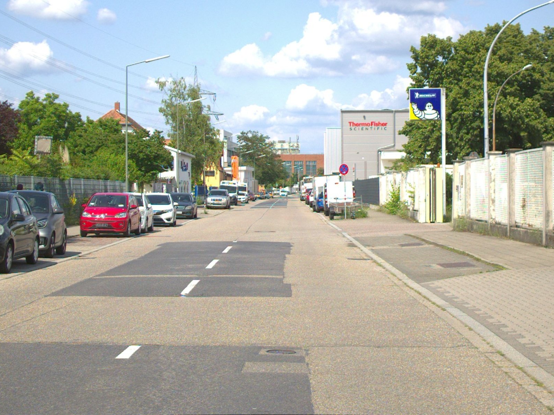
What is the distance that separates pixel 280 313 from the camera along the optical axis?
561 inches

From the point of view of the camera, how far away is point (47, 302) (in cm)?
1564

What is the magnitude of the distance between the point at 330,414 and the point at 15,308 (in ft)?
25.6

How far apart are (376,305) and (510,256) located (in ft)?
31.9

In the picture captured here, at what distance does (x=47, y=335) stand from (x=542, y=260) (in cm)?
1289

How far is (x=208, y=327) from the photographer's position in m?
12.9

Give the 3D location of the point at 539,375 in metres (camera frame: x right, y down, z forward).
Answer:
(2.16, 1.37, 9.80)

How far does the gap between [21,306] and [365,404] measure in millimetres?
7718

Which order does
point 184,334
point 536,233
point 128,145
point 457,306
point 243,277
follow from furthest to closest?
1. point 128,145
2. point 536,233
3. point 243,277
4. point 457,306
5. point 184,334

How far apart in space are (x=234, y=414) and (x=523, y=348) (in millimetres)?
4140

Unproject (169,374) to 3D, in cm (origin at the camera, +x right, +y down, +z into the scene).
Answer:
(-89, 137, 980)

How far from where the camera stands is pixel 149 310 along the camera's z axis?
14525 millimetres

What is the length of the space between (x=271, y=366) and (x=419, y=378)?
137 centimetres

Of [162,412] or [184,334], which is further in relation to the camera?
[184,334]

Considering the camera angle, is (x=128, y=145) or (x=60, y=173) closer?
(x=60, y=173)

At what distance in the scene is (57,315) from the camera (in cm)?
1395

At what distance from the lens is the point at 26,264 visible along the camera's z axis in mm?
23913

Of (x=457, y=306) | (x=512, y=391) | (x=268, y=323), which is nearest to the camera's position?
(x=512, y=391)

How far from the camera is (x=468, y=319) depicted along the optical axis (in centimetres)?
1386

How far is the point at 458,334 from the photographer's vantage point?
12.4 m

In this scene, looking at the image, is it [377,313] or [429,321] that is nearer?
[429,321]

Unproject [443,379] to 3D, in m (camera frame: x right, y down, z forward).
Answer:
(1.34, 1.38, 9.56)

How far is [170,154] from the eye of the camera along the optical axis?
79.0 metres
